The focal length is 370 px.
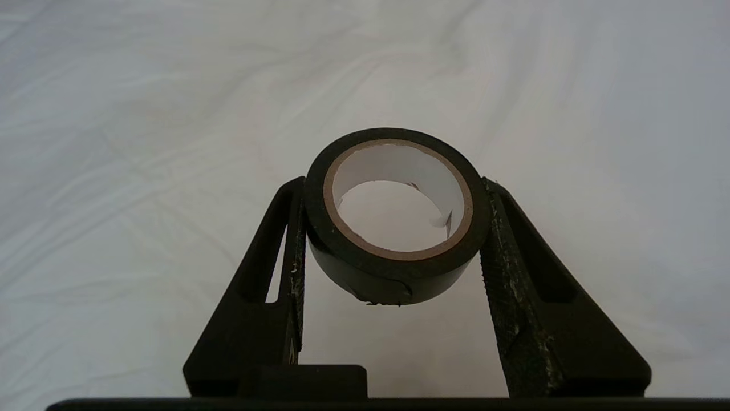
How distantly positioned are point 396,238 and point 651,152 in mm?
146

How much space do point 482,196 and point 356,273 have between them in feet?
0.14

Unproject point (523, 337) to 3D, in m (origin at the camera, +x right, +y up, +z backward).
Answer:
(0.033, -0.027, -0.077)

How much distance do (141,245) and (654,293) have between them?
0.800 ft

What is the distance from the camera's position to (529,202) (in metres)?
0.19

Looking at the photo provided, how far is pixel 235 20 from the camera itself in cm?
40.0

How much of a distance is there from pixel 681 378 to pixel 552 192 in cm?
9.4

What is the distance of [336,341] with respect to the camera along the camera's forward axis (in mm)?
158

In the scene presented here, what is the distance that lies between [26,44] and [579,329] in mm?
518

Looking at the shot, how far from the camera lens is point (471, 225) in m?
0.10

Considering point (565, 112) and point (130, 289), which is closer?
point (130, 289)

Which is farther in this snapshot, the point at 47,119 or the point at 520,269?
the point at 47,119

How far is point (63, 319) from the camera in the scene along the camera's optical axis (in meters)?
0.16

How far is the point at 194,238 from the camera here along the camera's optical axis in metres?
0.19

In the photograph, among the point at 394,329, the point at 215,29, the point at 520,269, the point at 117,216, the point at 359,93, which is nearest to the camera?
the point at 520,269

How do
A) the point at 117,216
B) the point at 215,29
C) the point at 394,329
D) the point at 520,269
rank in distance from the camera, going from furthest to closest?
the point at 215,29 > the point at 117,216 > the point at 394,329 > the point at 520,269

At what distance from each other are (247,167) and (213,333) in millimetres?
162

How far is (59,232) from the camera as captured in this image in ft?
0.65

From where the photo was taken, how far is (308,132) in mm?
235

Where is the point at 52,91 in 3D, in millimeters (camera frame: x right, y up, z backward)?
(-259, 96, -306)

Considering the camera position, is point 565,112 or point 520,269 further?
point 565,112

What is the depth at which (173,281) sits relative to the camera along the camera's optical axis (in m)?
0.17

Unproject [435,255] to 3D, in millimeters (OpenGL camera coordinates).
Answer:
(18, -13, -96)
